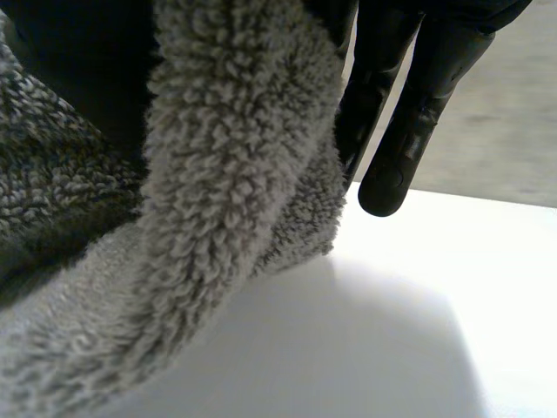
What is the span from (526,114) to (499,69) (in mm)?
69

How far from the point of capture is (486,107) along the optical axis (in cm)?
45.4

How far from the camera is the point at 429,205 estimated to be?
0.420 m

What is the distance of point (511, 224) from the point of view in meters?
0.363

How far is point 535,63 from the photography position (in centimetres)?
42.5

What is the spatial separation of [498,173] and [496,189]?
0.072 feet

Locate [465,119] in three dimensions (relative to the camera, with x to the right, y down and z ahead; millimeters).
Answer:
(260, -118, 466)

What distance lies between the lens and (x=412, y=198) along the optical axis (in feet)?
1.457

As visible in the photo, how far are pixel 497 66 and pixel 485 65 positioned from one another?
1.4 cm

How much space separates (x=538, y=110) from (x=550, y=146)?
51mm

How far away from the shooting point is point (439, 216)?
36.8 cm

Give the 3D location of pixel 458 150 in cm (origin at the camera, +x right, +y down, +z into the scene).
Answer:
(25.6, -7.8, 47.8)

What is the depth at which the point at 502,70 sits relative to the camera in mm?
437

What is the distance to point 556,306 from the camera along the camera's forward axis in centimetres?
20.9

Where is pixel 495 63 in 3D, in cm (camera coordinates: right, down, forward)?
(28.4, -18.5, 43.8)

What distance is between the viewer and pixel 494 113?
452mm

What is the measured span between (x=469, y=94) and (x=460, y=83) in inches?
0.75
